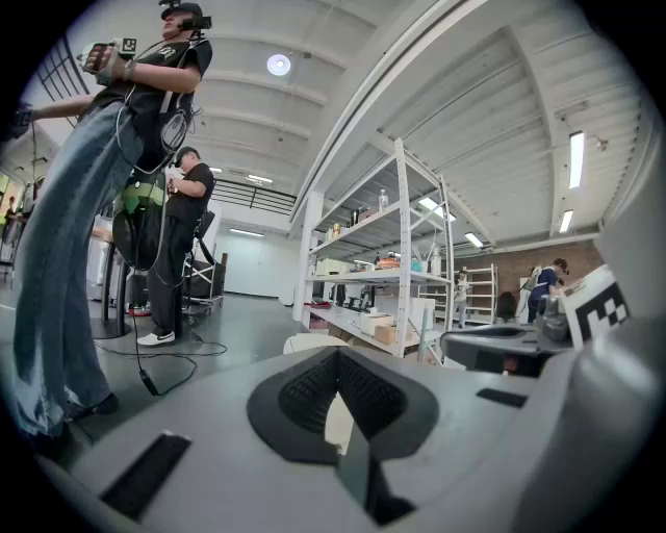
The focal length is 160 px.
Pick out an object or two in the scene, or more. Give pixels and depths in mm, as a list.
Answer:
- cream bin (310, 343): 582 mm

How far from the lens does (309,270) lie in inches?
98.22

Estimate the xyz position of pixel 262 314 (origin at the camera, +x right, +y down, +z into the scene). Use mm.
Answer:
(-1271, 844, 2569)

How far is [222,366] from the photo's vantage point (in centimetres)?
82.3

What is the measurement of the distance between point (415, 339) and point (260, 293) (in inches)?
193.77

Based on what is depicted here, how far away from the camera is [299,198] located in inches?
134.60

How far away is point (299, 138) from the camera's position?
438.6cm

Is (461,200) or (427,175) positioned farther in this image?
(461,200)

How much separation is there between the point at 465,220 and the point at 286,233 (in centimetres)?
505.0

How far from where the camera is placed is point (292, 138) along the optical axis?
14.378ft

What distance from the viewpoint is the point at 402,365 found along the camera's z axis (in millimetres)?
78

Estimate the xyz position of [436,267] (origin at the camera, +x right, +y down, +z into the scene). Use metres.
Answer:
(0.777, -0.001, 1.080)

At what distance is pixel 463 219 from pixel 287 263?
527.4cm

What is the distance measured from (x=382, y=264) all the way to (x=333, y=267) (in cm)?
75.6

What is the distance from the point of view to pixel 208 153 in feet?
14.502

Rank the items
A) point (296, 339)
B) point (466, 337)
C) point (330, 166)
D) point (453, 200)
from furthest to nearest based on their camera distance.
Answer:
point (453, 200) > point (330, 166) > point (296, 339) > point (466, 337)

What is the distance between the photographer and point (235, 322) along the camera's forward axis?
1.860 m

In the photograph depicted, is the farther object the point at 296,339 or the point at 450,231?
the point at 450,231
